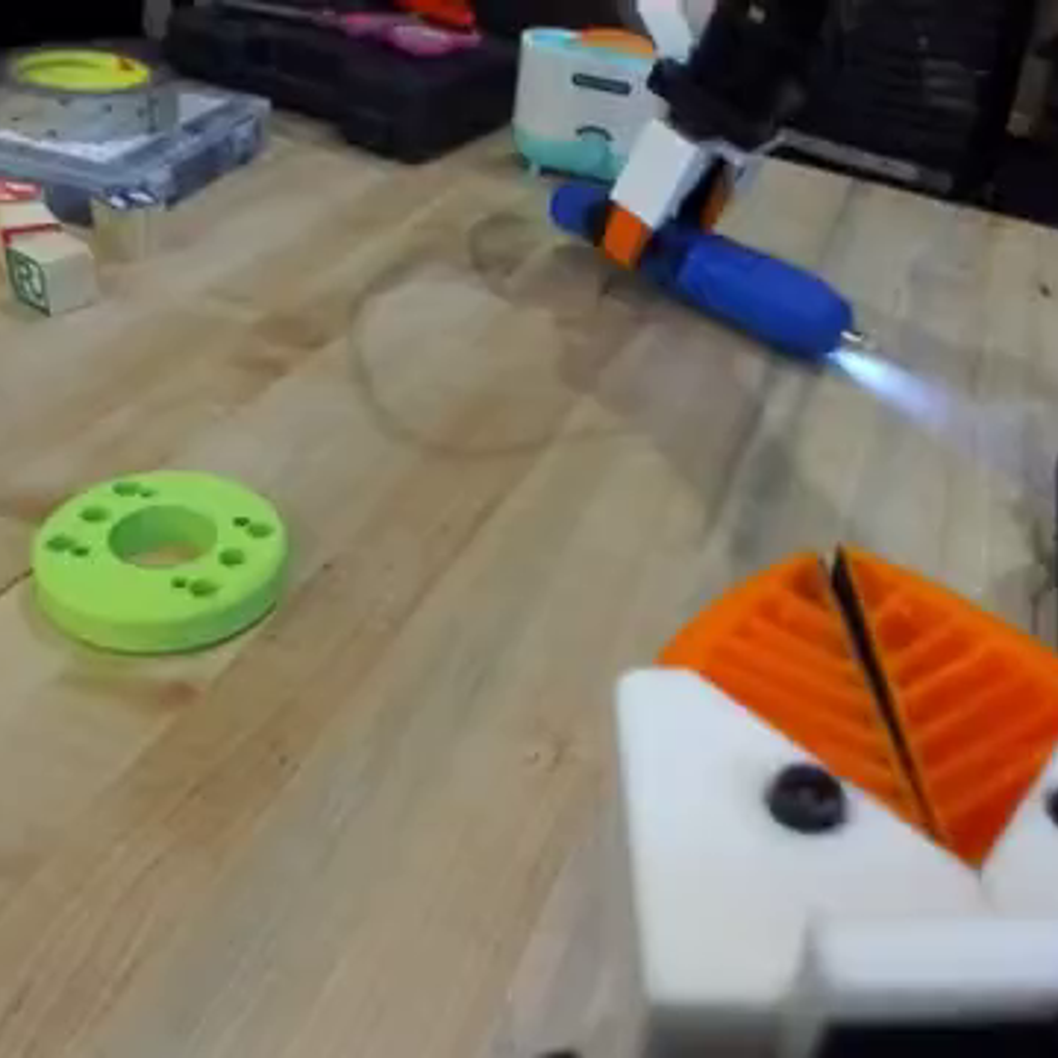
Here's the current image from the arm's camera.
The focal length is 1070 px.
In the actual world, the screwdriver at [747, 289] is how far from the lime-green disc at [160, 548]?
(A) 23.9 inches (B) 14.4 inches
(B)
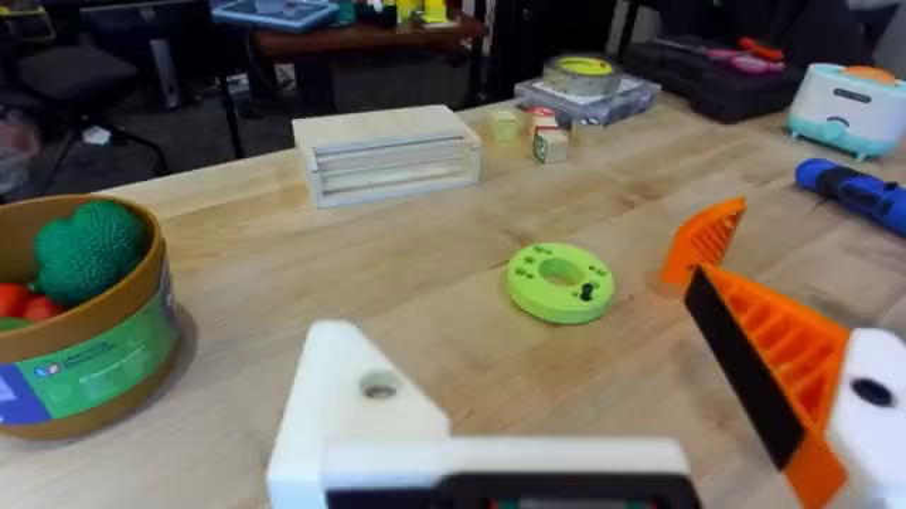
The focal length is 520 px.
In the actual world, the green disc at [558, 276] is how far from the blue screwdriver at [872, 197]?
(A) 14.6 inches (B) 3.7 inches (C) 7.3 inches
(A)
